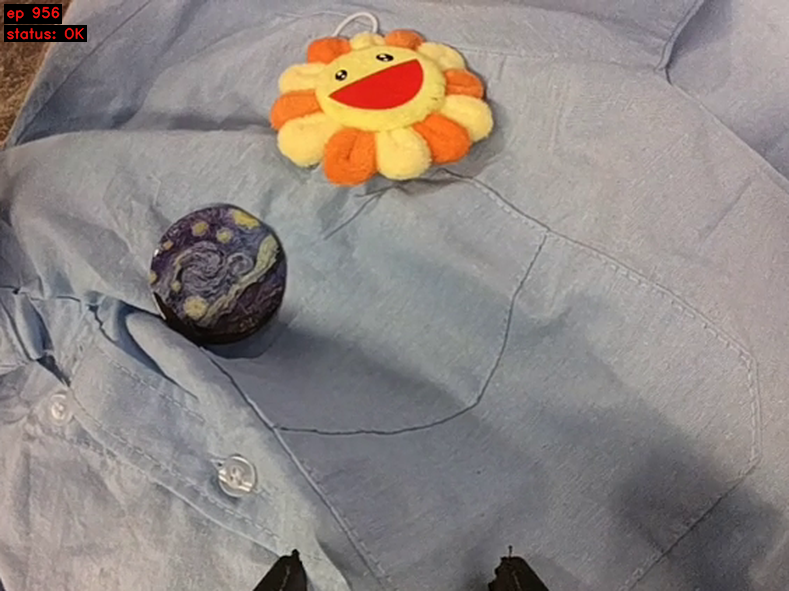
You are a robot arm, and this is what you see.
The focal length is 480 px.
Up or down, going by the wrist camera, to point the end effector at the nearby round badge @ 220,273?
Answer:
Going by the hand-eye camera, the hand must shift toward the nearby round badge @ 220,273 up.
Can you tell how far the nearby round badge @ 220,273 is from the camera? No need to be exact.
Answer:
The nearby round badge @ 220,273 sits 14 cm from the camera.
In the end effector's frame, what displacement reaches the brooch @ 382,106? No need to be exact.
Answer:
The hand-frame displacement from the fingertips to the brooch @ 382,106 is 1 cm to the left, 9 cm up and 8 cm forward.
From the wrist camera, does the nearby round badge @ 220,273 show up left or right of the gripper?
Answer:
The nearby round badge @ 220,273 lies to the gripper's left.
